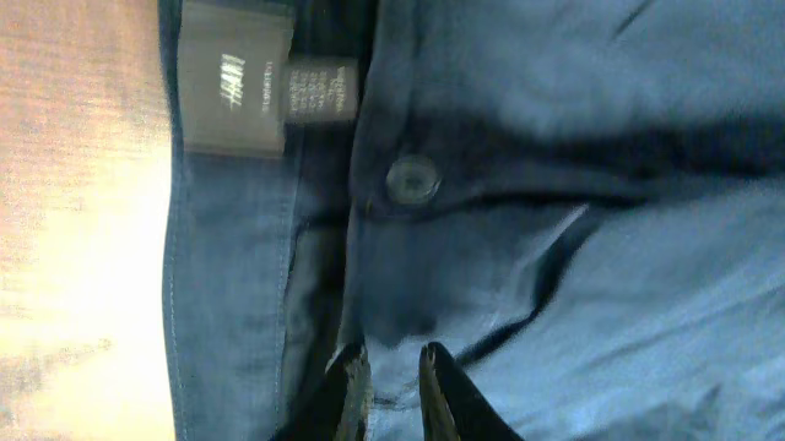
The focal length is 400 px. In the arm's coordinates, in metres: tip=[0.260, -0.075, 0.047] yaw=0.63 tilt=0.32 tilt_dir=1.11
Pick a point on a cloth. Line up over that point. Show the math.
Cloth: pixel (582, 261)
Spot straight below the gripper: (354, 277)
Gap right in the image: about 0.091 m
Gap up in the image: about -0.001 m
Image right, in the arm's axes = (cos(yaw), sin(yaw)) = (cos(0.63), sin(0.63)) = (0.808, 0.589)
Image up, in the arm's axes = (-sin(yaw), cos(yaw)) = (-0.589, 0.808)
Move = gap right * image right + gap up * image up = 0.091 * (0.808, 0.589) + (-0.001) * (-0.589, 0.808) = (0.074, 0.053) m
Goal = tip + move = (0.260, -0.075) + (0.074, 0.053) = (0.334, -0.022) m
Distance to move = sqrt(0.074^2 + 0.053^2) = 0.091 m
Lined up to begin with (within 0.02 m)? 0.091 >= 0.02, so no
